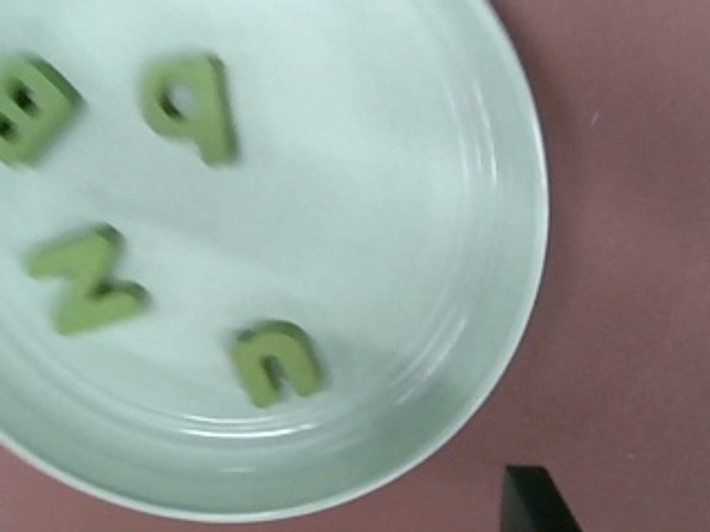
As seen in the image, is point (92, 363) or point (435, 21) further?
point (92, 363)

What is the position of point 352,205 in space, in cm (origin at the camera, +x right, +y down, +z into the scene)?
(-0.1, -1.8, 25.5)

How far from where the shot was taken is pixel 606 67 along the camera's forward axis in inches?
9.36

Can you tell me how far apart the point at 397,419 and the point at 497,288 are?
0.051 metres

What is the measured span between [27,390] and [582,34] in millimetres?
202

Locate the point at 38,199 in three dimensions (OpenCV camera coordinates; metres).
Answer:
(-0.100, -0.021, 0.265)

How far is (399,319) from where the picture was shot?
263mm

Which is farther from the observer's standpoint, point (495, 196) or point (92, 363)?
point (92, 363)

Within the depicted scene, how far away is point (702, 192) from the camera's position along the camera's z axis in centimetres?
24.7

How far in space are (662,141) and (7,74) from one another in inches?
7.47

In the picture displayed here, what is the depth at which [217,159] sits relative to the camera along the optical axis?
247 millimetres

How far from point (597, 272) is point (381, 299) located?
0.064m

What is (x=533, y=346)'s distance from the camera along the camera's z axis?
0.269m

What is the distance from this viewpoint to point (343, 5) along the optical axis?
23.3 cm

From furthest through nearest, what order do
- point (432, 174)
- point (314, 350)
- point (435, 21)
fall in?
point (314, 350)
point (432, 174)
point (435, 21)

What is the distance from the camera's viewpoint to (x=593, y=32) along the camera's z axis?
235 mm

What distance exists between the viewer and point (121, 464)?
279 millimetres
